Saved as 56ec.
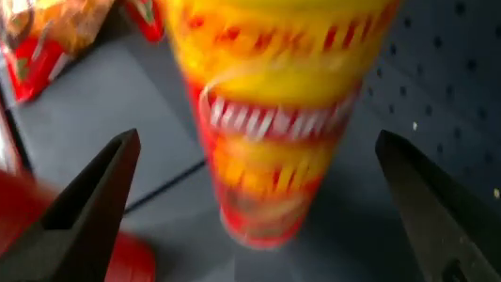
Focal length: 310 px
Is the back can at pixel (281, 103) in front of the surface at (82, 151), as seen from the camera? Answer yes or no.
yes
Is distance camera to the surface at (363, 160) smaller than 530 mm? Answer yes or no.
yes
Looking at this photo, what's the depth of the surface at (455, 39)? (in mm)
209
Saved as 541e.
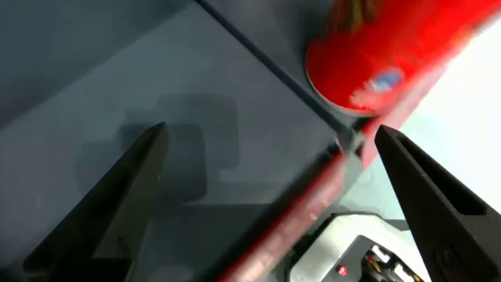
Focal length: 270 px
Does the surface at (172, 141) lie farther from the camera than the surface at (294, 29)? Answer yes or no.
no
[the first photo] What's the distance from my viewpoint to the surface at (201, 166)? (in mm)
262
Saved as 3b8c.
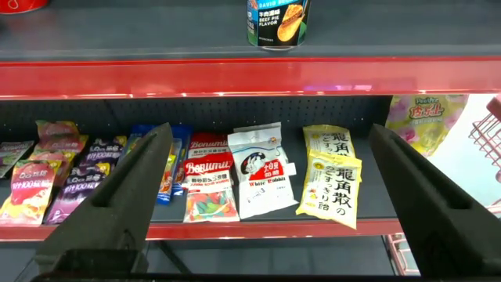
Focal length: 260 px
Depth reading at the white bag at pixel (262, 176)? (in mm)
616
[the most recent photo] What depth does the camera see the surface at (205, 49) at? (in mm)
274
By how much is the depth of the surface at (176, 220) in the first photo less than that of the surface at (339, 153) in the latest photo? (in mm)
446
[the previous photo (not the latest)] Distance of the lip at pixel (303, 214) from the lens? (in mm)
161
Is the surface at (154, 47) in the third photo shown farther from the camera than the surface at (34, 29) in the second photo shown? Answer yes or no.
yes
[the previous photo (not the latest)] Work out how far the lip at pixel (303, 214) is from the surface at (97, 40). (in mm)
173
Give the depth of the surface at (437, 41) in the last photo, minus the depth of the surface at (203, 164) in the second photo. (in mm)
123
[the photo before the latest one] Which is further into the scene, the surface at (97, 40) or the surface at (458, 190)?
surface at (97, 40)
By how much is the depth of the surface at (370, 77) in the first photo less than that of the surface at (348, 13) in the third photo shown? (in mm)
59
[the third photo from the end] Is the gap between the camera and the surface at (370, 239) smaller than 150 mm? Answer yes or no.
no
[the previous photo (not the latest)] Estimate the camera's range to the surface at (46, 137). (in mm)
154
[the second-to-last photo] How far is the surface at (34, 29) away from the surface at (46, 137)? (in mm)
78
